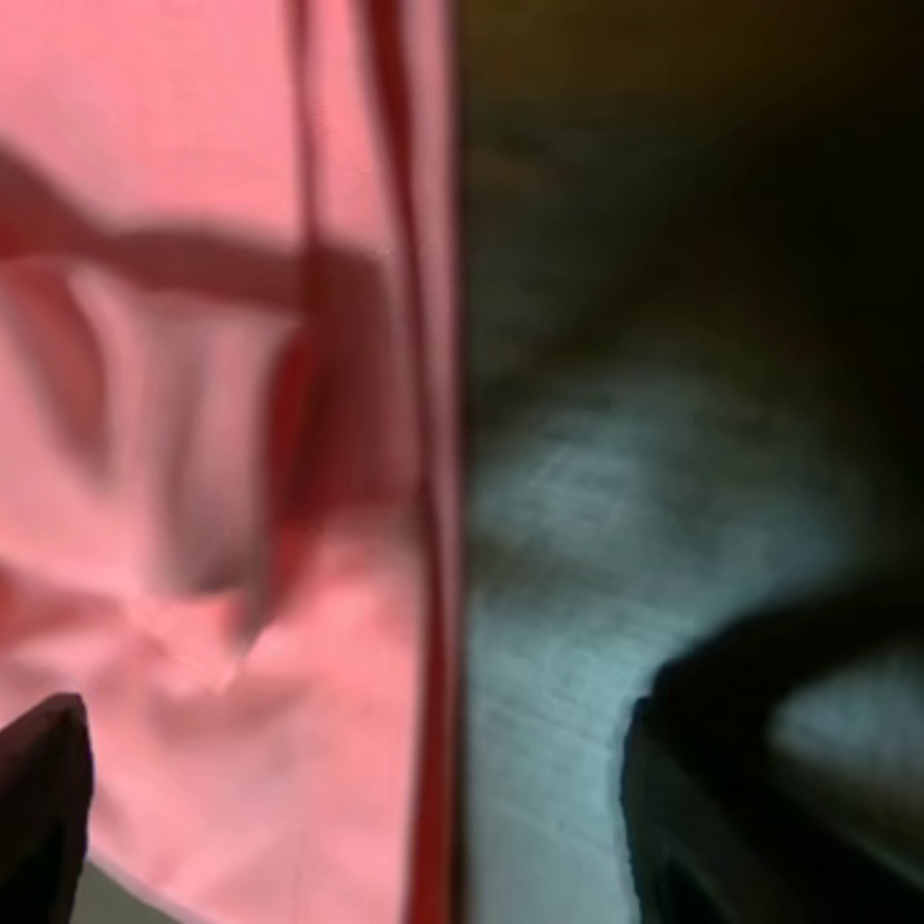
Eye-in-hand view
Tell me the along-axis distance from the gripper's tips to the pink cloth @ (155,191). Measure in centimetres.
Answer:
That'd be 3.7 cm.
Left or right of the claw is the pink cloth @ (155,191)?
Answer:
From what I can see, left.
